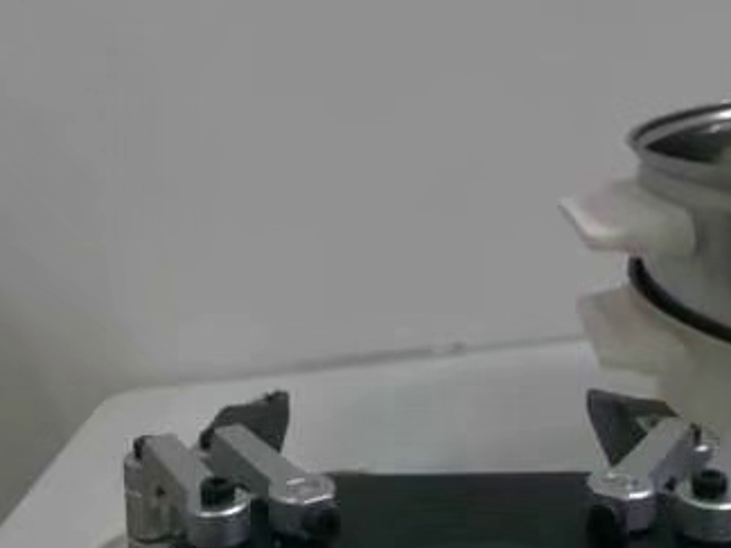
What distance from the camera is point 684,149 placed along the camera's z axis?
426 mm

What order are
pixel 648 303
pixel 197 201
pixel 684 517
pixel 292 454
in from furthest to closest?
pixel 197 201, pixel 292 454, pixel 648 303, pixel 684 517

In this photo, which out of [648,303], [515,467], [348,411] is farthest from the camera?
[348,411]

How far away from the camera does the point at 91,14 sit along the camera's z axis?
60.5 centimetres

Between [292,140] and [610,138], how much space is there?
0.894 feet

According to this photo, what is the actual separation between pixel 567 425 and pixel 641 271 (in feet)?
0.62

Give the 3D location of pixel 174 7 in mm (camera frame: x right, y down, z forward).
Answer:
(-155, -218, 601)

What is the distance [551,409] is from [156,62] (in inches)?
16.63

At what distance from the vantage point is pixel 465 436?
0.54 meters

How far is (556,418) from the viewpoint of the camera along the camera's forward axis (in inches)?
21.53

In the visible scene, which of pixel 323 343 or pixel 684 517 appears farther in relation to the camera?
pixel 323 343

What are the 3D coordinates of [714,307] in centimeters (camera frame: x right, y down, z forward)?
(15.0, 1.4, 31.1)

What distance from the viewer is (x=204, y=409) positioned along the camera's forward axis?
0.64 metres

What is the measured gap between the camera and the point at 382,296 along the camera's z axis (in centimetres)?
67.1

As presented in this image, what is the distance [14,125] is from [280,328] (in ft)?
0.94

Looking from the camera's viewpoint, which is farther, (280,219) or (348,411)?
(280,219)

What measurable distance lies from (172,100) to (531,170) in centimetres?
31.1

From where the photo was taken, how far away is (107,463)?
1.897 ft

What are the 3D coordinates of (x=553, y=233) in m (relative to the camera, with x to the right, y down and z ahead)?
(0.167, -0.036, 0.647)

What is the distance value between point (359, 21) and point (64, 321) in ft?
1.24

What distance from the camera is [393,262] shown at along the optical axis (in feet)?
2.17

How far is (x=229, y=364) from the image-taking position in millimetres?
696

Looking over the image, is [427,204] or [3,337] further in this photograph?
[3,337]
